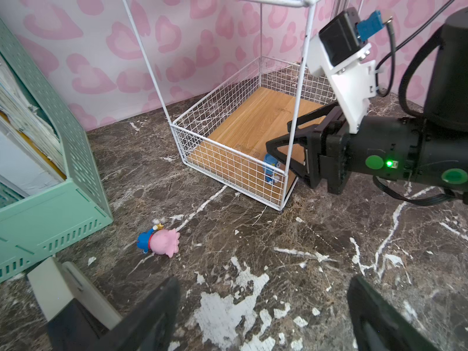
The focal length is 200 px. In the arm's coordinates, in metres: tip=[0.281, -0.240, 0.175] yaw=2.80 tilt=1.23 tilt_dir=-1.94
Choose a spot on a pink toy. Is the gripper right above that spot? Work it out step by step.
Pink toy: pixel (163, 241)
Going straight down, the gripper lands at: (253, 334)
Error right in the picture ≈ -0.115 m
Error up in the picture ≈ 0.085 m
Picture right, in the arm's axes = (cos(yaw), sin(yaw)) = (cos(2.80), sin(2.80)) = (-0.942, 0.335)
Picture up, in the arm's axes = (-sin(yaw), cos(yaw)) = (-0.335, -0.942)
Move = error right * picture right + error up * picture up = -0.115 * (-0.942, 0.335) + 0.085 * (-0.335, -0.942) = (0.080, -0.119) m
New position = tip + move = (0.281, -0.240) + (0.080, -0.119) = (0.361, -0.359) m
Distance to move = sqrt(0.080^2 + (-0.119)^2) = 0.143 m
Lined up (within 0.02 m)? 0.143 >= 0.02, so no
